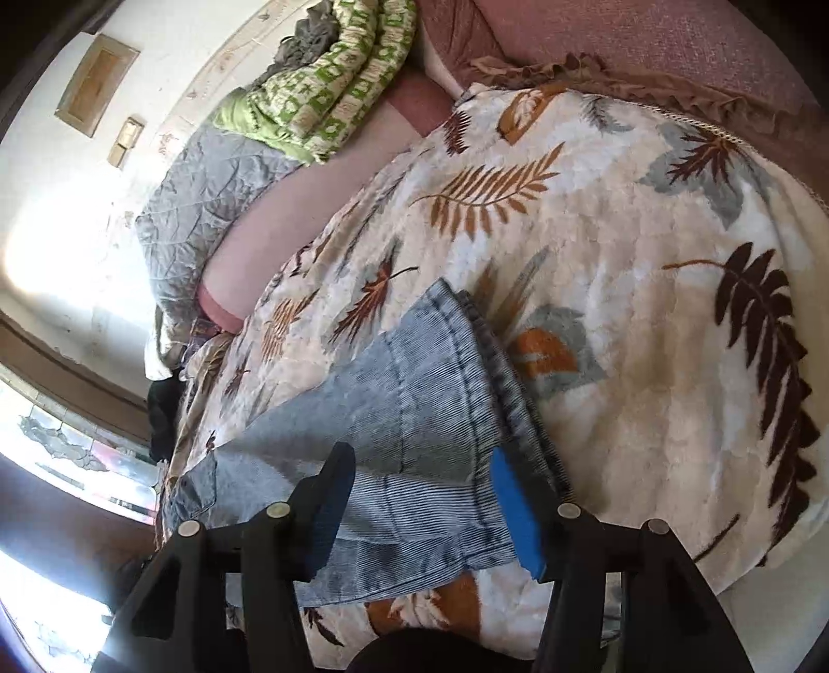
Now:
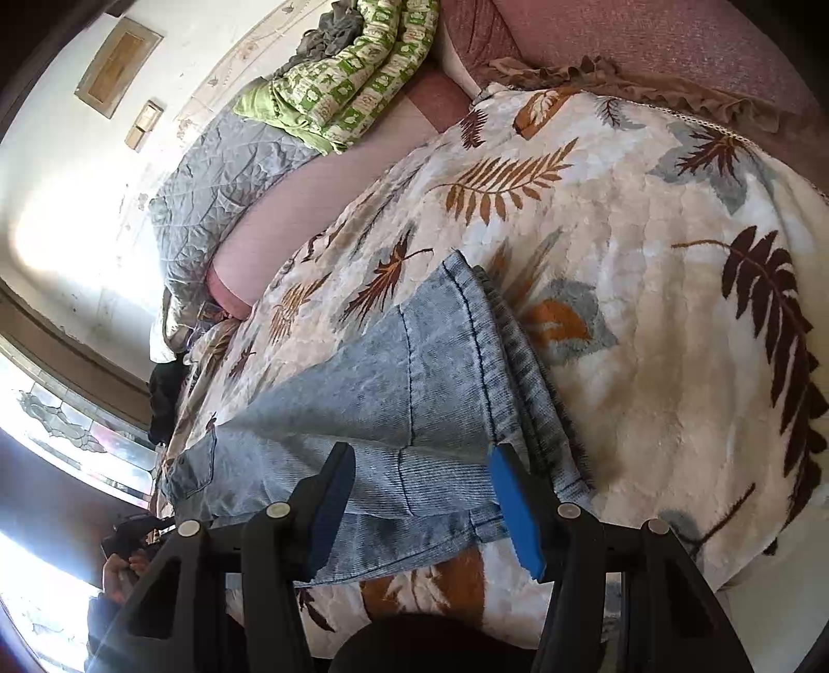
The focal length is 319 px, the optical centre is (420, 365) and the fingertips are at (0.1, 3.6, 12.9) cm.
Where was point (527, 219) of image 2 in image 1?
[512, 235]
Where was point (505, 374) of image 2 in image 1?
[492, 411]
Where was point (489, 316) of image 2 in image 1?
[475, 348]
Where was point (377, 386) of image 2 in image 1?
[368, 416]
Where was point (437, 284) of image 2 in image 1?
[422, 314]
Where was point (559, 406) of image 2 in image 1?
[545, 442]
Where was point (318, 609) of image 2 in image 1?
[327, 626]
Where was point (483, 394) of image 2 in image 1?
[471, 431]
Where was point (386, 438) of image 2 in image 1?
[378, 468]
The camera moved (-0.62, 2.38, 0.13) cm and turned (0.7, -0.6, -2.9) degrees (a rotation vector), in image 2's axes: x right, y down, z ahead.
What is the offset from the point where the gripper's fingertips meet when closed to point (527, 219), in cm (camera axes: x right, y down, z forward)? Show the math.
In image 1: (512, 235)
Lens distortion: too large to triangulate
Depth by eye ≈ 23.6 cm
Right of the camera ≈ 8.9 cm
Down from the camera ≈ -12.2 cm
Offset = (right, down, depth) − fingertips = (8.9, -12.2, 23.6) − (0.1, 3.6, 12.9) = (8.8, -15.8, 10.7) cm
Between the fingers? no
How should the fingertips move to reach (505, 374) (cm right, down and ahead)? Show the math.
In image 1: (492, 411)
Lens distortion: small
Without the rotation = (492, 411) rotated by (-0.7, 0.6, 2.9) degrees = (493, 419)
Disparity in y = 419 − 374 = 45 px
Pixels from centre = 419 − 365 = 54 px
Depth = (focal length × move down − pixels from centre × move ahead) / disparity = (319 × 2.38 − 54 × 0.13) / 45 = (759.22 − 7.02) / 45 = 752.2 / 45 = 16.7 cm
Right of the camera = (x − centre x) × depth / focal length = (505 − 420) × 16.7 / 319 = 4.4 cm
Down from the camera = (y − centre y) × depth / focal length = (374 − 365) × 16.7 / 319 = 0.5 cm
Offset = (right, down, depth) − fingertips = (4.4, 0.5, 16.7) − (0.1, 3.6, 12.9) = (4.3, -3.1, 3.8) cm
Between the fingers? no
